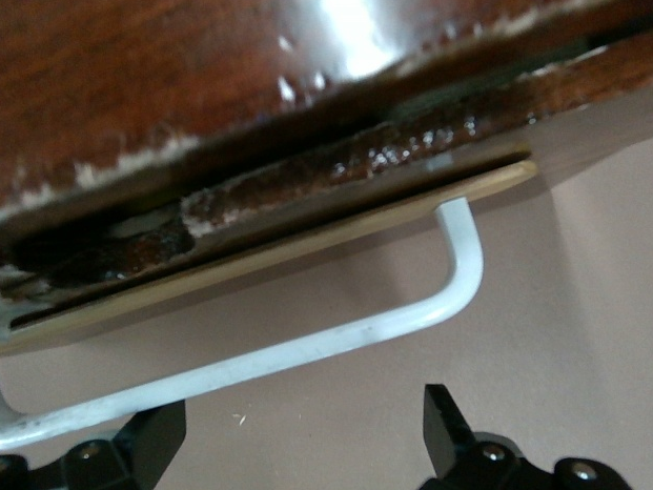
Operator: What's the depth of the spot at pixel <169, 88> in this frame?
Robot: 0.064 m
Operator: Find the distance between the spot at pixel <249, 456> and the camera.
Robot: 0.261 m
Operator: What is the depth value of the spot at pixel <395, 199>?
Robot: 0.110 m
